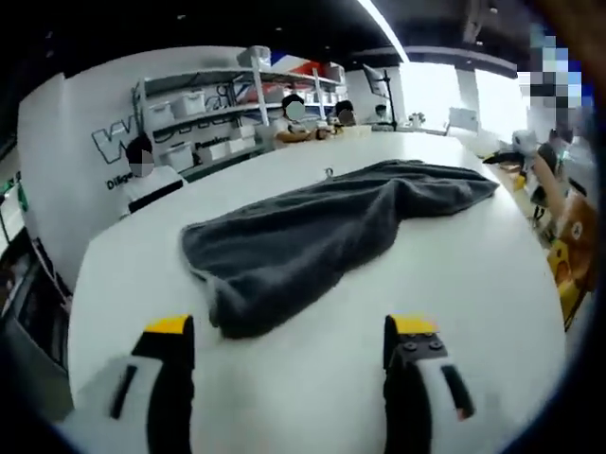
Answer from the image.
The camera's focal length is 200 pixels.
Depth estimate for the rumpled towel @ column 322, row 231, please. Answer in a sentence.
Its depth is about 0.26 meters.
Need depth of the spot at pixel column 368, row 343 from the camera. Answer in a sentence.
It's 0.14 meters away.
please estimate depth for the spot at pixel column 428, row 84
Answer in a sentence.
That's 3.76 meters.
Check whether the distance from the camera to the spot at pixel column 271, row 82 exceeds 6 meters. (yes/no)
no
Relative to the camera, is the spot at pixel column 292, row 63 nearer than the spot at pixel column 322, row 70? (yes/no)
yes
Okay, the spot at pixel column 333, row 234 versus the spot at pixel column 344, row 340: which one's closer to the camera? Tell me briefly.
Going with the spot at pixel column 344, row 340.
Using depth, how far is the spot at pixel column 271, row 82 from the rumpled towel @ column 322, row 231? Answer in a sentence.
My estimate is 3.79 meters.
